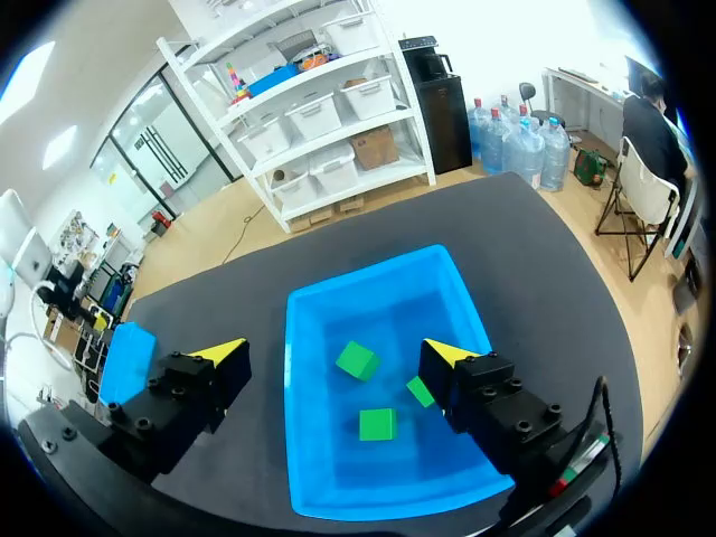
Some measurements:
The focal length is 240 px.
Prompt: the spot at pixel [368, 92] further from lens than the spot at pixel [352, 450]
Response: yes

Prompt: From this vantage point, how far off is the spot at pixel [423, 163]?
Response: 1434 mm

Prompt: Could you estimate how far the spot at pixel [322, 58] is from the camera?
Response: 982 mm

